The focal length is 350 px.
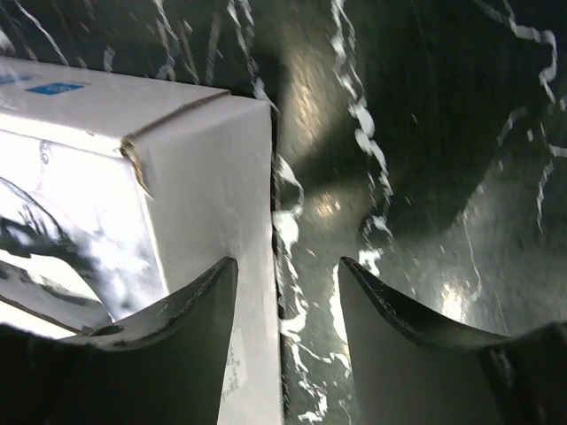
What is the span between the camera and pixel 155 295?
12.6cm

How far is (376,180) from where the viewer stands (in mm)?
138

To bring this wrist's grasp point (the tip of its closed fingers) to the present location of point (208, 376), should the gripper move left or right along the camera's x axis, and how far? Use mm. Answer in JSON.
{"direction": "left", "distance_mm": 21}

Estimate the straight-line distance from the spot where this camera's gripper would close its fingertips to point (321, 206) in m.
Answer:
0.030

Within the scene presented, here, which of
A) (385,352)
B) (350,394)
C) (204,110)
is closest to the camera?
(385,352)

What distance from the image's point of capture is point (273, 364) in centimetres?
22.6

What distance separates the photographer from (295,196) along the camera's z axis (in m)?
0.157

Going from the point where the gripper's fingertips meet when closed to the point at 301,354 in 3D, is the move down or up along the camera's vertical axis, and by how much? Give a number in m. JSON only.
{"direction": "down", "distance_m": 0.069}

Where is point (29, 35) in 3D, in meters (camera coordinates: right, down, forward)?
(-0.124, -0.087, 0.166)

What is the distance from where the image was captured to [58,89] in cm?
13.3

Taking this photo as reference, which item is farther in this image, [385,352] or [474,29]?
[474,29]

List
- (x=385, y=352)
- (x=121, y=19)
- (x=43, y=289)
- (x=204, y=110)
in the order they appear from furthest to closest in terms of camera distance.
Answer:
1. (x=43, y=289)
2. (x=121, y=19)
3. (x=204, y=110)
4. (x=385, y=352)

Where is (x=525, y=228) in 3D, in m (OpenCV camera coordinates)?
(0.088, 0.005, 0.126)

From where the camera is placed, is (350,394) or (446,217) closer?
(446,217)

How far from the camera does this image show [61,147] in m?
0.107

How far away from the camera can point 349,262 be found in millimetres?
131

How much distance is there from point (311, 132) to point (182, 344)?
3.66 inches

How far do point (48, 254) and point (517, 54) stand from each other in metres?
0.192

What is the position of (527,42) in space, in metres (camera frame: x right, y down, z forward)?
(0.069, -0.049, 0.098)

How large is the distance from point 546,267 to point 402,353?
0.343 ft

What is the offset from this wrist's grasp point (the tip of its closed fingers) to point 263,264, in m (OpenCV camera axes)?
(-0.010, 0.005, 0.025)

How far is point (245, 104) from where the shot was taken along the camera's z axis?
0.131 m

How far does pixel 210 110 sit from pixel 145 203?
0.042m

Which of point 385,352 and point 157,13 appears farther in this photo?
point 157,13

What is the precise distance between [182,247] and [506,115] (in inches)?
4.51

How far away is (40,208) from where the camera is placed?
0.133 metres
